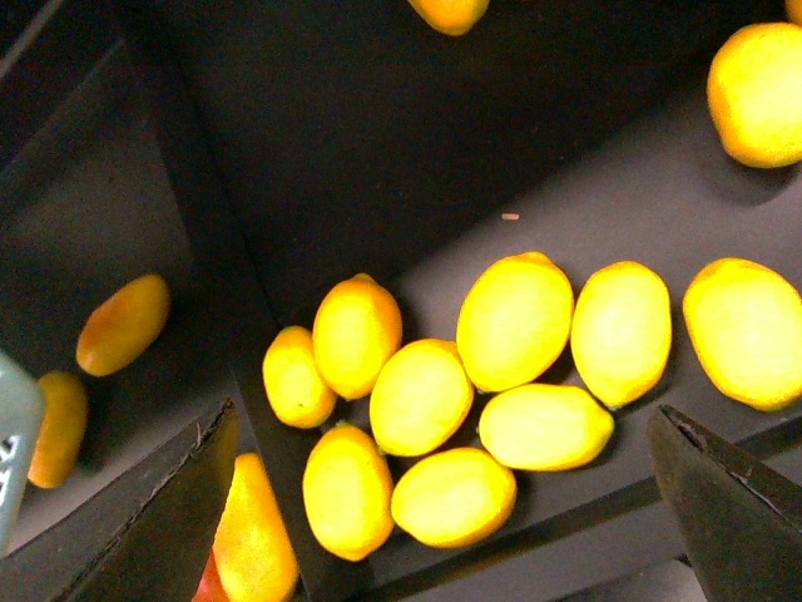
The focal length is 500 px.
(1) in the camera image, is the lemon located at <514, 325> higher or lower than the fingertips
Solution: Higher
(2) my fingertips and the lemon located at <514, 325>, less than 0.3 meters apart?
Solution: Yes
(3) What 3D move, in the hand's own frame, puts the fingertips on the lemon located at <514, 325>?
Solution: 0.053 meters to the right / 0.075 meters down / 0.155 meters forward
